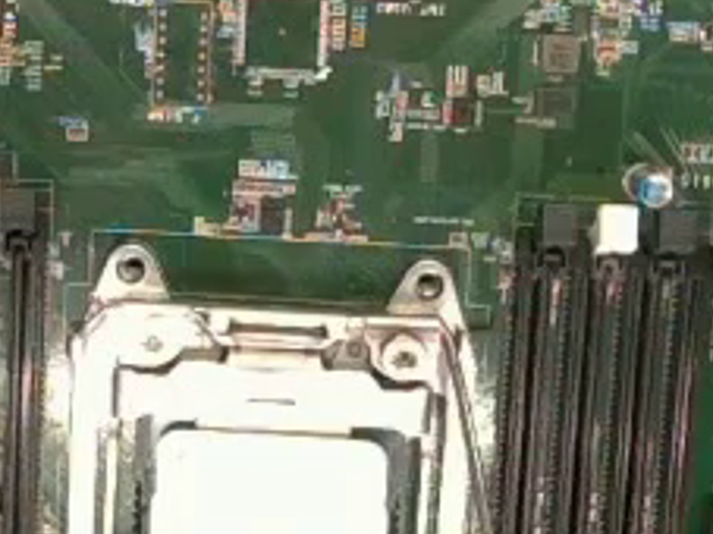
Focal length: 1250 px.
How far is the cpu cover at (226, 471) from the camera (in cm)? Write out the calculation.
Real size ≈ 7.5 cm
Edges: (69, 466), (464, 480)
Size in the image = sqrt((464 - 69)^2 + (480 - 466)^2) = 395 px
Depth = focal length * real size / size in the image = 1250 * 7.5 / 395 = 23.7 cm
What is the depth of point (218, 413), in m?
0.23
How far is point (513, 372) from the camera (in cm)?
23.3
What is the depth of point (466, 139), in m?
0.23
